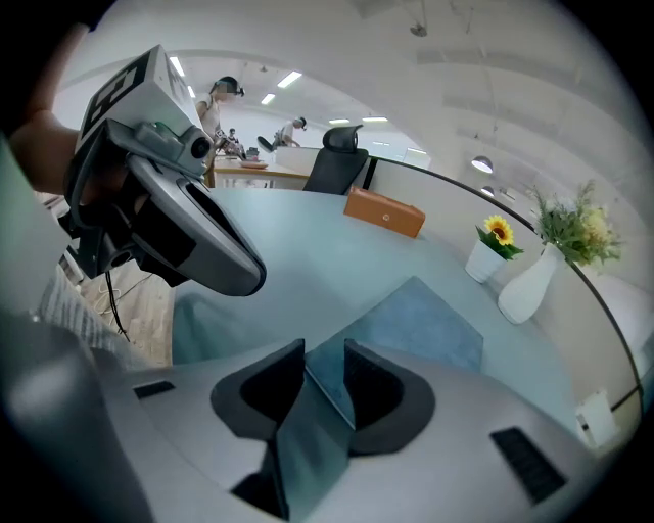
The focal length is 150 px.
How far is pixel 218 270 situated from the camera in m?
0.074

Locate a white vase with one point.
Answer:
(529,288)

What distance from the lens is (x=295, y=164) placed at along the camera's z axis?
139.6 centimetres

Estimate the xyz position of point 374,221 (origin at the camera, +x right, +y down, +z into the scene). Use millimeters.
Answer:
(142, -131, 437)

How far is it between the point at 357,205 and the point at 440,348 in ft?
1.293

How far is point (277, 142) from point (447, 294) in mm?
3202

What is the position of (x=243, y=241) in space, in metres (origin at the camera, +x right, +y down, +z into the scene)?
(-0.056, -0.016, 0.096)

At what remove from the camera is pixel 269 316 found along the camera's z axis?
0.437ft

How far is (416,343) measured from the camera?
12.8 cm

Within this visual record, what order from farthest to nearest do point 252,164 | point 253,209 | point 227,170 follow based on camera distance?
point 252,164 → point 227,170 → point 253,209

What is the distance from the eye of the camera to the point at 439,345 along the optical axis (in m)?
0.130

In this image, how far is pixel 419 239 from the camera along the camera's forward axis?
45.6 centimetres

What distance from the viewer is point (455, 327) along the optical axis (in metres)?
0.156

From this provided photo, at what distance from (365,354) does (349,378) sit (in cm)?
2.8

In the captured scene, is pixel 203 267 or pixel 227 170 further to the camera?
pixel 227 170

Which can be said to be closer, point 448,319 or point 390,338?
point 390,338

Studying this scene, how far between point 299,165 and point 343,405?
5.470ft

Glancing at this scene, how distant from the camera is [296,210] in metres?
0.373
